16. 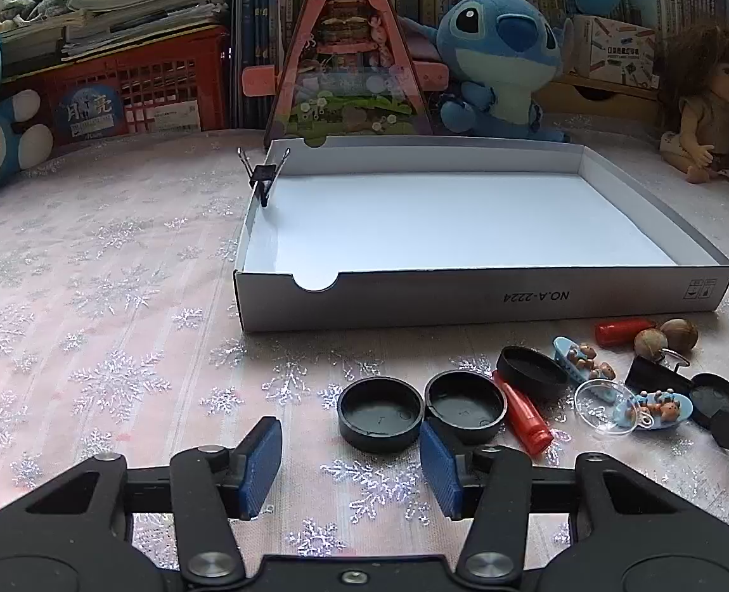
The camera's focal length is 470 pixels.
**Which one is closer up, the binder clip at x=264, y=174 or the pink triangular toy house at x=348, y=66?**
the binder clip

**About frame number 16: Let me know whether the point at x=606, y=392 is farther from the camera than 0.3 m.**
no

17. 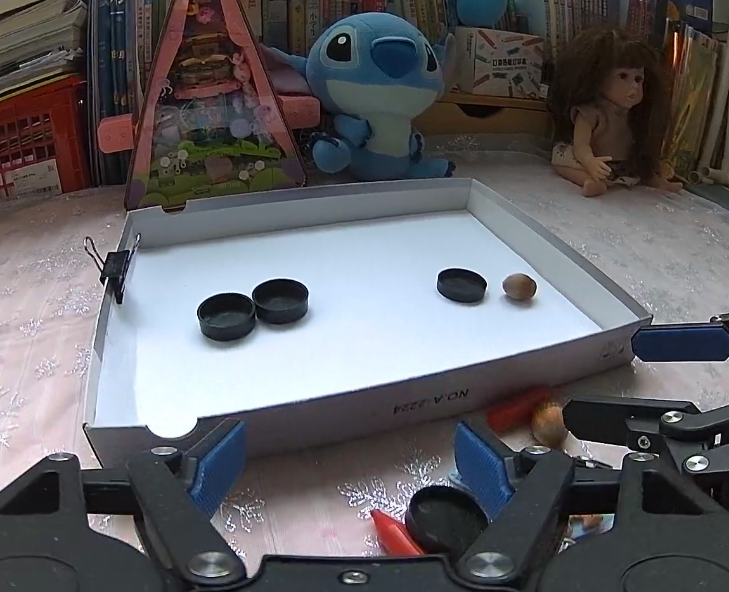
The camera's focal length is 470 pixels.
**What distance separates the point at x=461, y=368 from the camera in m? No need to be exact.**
approximately 0.20 m

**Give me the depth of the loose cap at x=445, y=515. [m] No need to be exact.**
approximately 0.17 m

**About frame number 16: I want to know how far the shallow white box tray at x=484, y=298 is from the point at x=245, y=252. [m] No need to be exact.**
approximately 0.12 m

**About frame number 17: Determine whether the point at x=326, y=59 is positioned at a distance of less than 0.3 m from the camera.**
no

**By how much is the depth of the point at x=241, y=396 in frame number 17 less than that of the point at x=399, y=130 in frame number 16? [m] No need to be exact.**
0.27 m

